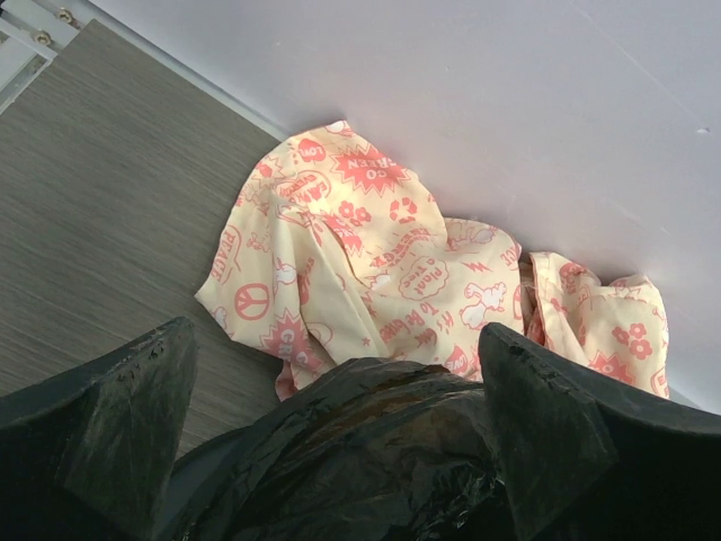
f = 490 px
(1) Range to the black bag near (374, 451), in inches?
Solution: 5.6 in.
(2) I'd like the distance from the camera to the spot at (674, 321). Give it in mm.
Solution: 530 mm.
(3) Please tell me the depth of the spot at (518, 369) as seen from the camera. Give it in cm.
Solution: 11.5 cm.
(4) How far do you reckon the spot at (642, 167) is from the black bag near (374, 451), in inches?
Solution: 13.3 in.
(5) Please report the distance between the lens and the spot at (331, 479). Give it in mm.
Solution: 137 mm.
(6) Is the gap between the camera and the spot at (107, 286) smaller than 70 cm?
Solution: Yep.
